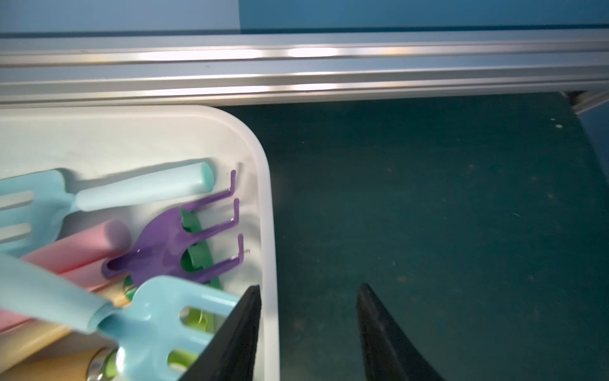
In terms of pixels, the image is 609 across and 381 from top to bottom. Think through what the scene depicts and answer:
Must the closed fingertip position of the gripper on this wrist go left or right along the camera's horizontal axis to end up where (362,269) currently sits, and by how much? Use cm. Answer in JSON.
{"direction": "right", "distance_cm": 5.3}

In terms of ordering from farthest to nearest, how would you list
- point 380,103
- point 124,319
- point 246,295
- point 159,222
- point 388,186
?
point 380,103 → point 388,186 → point 159,222 → point 124,319 → point 246,295

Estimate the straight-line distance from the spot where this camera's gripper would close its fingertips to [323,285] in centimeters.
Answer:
10.0

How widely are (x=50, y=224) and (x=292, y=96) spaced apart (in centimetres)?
22.8

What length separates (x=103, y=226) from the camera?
170 mm

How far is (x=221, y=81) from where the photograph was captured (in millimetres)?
164

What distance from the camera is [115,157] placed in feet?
0.603

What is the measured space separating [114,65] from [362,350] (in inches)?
8.72

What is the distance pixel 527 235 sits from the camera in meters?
0.214

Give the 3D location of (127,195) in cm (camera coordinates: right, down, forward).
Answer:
(-15.3, 1.0, 18.6)

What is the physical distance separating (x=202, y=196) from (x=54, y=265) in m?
0.114

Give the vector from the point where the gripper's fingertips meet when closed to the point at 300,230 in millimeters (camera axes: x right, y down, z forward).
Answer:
(-3, -10, 103)

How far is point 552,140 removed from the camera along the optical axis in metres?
0.243

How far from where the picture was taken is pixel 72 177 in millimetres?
191

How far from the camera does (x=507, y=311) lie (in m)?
0.195

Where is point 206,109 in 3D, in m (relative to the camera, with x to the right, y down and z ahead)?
(-0.070, -0.050, 0.153)

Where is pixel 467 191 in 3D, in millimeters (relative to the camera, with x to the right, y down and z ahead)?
(170, 8, 221)

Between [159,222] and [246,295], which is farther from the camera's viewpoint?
[159,222]

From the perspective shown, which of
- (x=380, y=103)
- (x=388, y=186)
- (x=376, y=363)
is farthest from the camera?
(x=380, y=103)

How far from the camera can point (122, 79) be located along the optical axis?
153mm

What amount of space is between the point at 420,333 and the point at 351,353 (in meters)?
0.063

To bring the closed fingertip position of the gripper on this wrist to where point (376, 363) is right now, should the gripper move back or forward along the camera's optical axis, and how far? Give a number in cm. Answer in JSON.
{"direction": "back", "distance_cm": 3.1}

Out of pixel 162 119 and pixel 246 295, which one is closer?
pixel 246 295

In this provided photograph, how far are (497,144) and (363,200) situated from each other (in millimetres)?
169

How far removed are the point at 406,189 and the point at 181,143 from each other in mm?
211

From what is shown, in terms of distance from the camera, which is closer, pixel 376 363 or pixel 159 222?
pixel 376 363

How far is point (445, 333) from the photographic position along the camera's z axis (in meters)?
0.187
